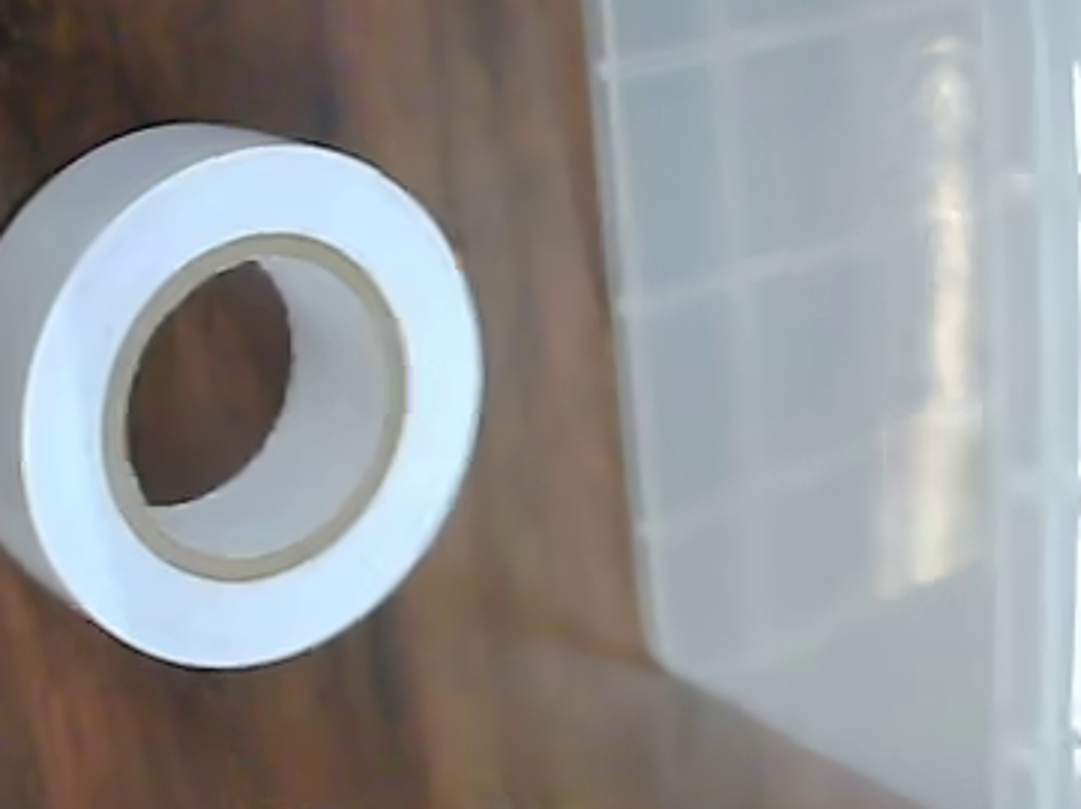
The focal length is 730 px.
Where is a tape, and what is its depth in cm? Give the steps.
Location: (244, 573)
Opposite edges: (150, 652), (277, 143)
Apparent span = sqrt((277 - 150)**2 + (652 - 143)**2) = 525 px
Real span ~ 9.9 cm
Depth = focal length * real span / apparent span = 730 * 9.9 / 525 = 13.8 cm
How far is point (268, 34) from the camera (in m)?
0.156
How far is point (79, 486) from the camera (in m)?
0.131
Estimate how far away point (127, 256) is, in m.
0.127
